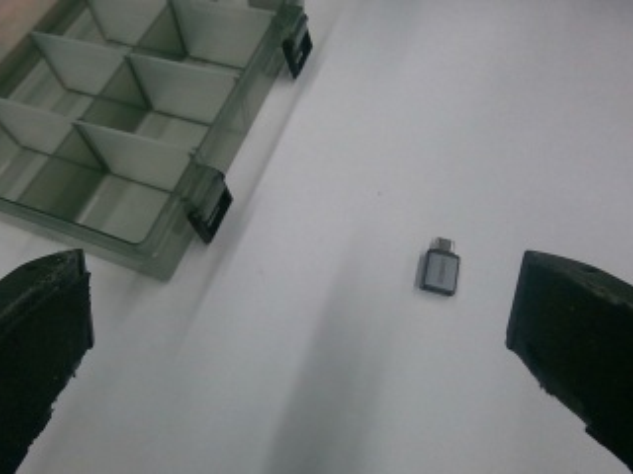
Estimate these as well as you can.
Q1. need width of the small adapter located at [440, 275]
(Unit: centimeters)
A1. Around 1.5 cm across.

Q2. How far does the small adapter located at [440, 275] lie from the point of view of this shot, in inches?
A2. I'd say 7.5 in.

